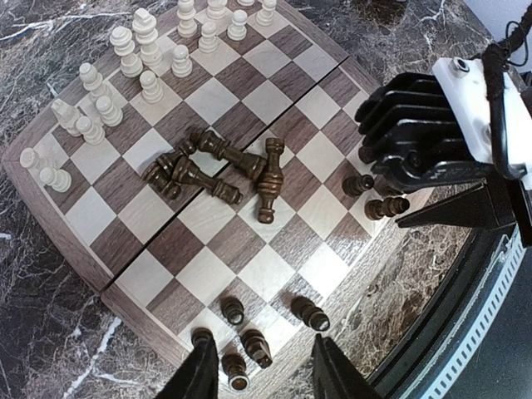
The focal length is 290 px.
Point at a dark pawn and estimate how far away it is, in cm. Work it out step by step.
Position in the image: (303, 307)
Opposite edges: (303, 322), (317, 307)
Size in the image = √((317 - 303)² + (322 - 307)²) = 21 px
Actual size ≈ 1.3 cm
Depth = focal length · actual size / size in the image = 290 · 1.3 / 21 = 18.0 cm
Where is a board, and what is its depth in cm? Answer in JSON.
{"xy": [163, 259], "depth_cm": 18.3}
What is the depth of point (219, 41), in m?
0.211
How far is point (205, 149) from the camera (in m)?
0.185
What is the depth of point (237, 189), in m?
0.186
